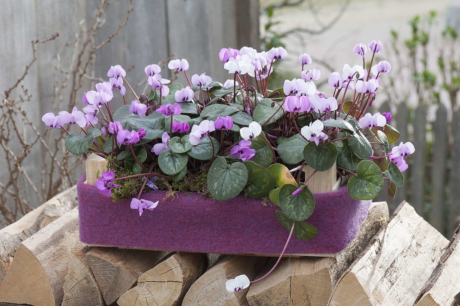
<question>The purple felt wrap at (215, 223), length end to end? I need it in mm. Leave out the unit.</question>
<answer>400</answer>
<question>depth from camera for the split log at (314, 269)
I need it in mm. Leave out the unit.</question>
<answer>1061</answer>
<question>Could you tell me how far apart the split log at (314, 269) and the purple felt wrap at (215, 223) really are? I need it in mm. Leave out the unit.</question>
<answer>156</answer>
